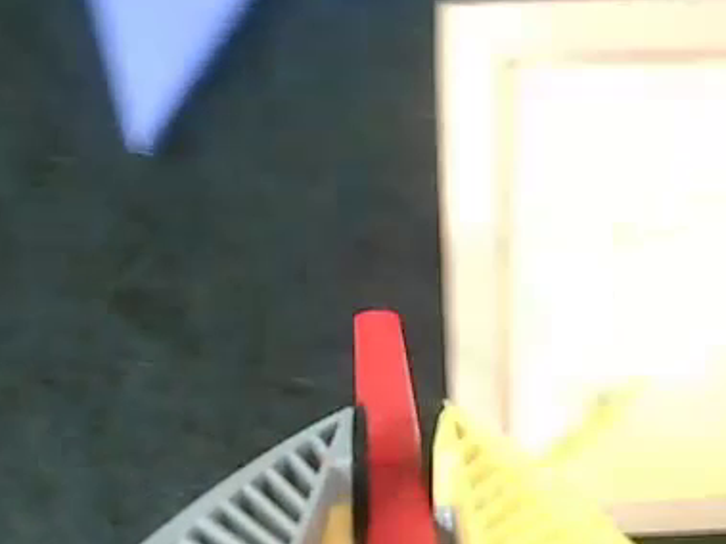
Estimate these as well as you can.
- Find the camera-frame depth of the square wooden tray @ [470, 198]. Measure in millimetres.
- Approximately 175 millimetres.
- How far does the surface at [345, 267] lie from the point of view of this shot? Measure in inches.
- 7.4 inches, roughly.
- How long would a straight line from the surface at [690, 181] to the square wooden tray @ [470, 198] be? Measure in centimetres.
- That's roughly 4.5 centimetres.
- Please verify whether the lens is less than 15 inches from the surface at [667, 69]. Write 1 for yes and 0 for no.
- 1
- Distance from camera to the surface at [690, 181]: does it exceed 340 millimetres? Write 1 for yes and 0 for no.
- 0
